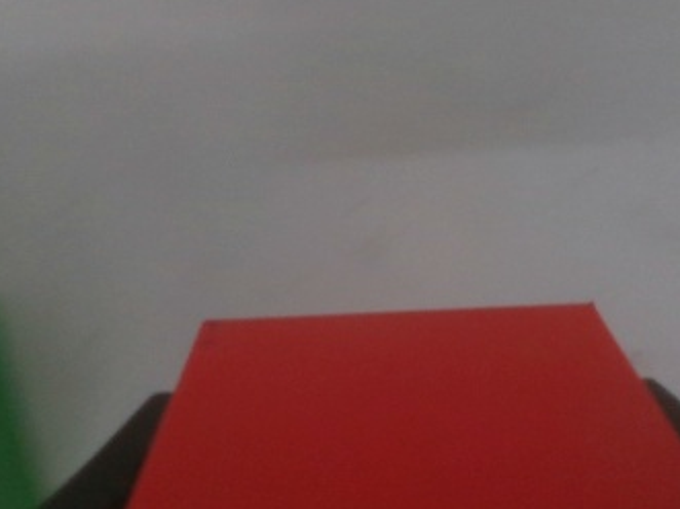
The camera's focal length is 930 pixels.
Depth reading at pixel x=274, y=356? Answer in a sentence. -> From where the picture was taken, pixel x=274, y=356 is about 11.2 cm away.
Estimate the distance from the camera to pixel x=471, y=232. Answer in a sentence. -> The picture puts pixel x=471, y=232 at a depth of 17.2 cm.
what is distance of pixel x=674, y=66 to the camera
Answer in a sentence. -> Pixel x=674, y=66 lies at roughly 16.6 cm from the camera.
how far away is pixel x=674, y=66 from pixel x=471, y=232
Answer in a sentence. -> As the crow flies, pixel x=471, y=232 to pixel x=674, y=66 is 4.8 cm.
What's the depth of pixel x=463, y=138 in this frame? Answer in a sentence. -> The estimated depth of pixel x=463, y=138 from the camera is 16.7 cm.
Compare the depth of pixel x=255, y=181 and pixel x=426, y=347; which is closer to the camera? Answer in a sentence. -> Of the two, pixel x=255, y=181 and pixel x=426, y=347, the one nearest the camera is pixel x=426, y=347.
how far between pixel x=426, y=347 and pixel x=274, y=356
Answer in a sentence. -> The actual distance between pixel x=426, y=347 and pixel x=274, y=356 is close to 1.8 cm.
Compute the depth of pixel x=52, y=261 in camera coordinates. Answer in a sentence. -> Pixel x=52, y=261 sits 17.6 cm from the camera.
